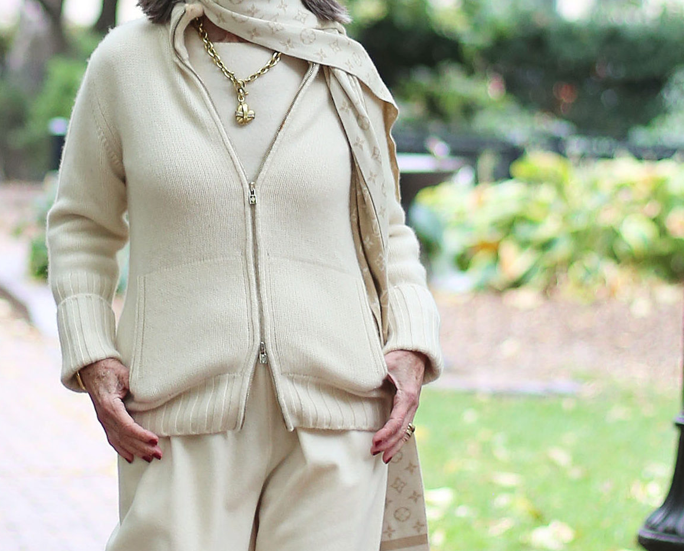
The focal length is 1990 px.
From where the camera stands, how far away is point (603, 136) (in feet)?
75.1

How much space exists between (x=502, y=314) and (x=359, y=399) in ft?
33.0

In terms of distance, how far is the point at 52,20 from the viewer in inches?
909

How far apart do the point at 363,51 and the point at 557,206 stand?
35.9ft

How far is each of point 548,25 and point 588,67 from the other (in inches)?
27.7

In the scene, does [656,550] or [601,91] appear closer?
[656,550]

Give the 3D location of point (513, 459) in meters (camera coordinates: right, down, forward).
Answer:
(0.76, 0.82, 8.86)

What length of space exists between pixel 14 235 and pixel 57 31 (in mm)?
8515

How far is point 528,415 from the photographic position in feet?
32.9

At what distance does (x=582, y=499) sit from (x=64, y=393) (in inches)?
133

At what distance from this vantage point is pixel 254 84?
3242mm

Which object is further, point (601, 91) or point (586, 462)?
point (601, 91)

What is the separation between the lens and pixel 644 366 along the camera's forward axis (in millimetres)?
11703

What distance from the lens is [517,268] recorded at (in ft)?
45.6

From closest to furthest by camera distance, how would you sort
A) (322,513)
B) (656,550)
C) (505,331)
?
(322,513)
(656,550)
(505,331)

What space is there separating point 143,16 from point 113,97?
0.18 m

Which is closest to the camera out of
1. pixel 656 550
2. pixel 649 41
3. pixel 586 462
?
pixel 656 550

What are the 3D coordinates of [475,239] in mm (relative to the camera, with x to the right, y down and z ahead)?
(948, -251, 14291)

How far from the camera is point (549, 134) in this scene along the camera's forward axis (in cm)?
1839

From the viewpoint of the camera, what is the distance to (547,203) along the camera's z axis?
14.3 meters

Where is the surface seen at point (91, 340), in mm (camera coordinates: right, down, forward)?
(-407, 105, 3230)

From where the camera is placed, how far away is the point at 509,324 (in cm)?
1296
